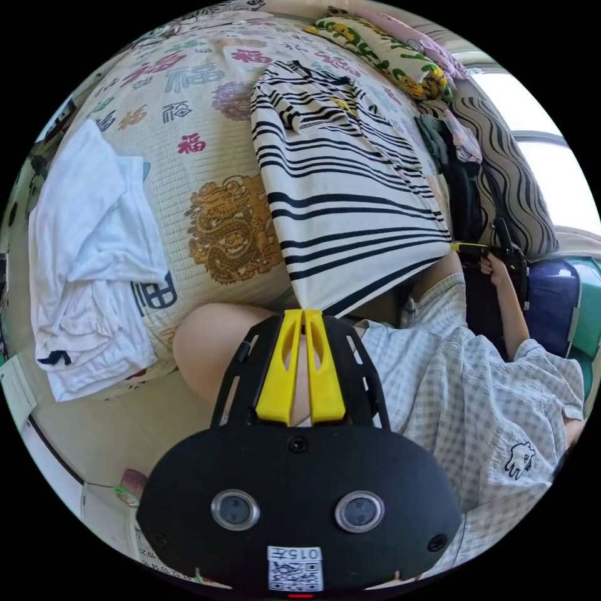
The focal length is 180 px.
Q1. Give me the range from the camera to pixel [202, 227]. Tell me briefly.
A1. The camera depth at pixel [202, 227] is 0.236m.

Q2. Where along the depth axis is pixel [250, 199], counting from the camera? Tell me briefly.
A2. Along the camera's viewing axis, pixel [250, 199] is 0.266m out.

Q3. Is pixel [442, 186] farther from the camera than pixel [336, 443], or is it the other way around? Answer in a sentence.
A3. Between pixel [442, 186] and pixel [336, 443], the one lying at greater depth is pixel [442, 186].

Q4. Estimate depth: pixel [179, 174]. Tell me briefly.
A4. The range from the camera to pixel [179, 174] is 0.196m.

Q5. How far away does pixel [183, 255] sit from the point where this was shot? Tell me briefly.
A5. The depth of pixel [183, 255] is 0.228m.

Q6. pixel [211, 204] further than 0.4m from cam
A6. No.

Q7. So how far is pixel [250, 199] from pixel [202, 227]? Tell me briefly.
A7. As the crow flies, pixel [250, 199] to pixel [202, 227] is 0.097m.

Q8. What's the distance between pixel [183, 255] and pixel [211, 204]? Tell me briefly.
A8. Measured point to point, pixel [183, 255] and pixel [211, 204] are 0.096m apart.

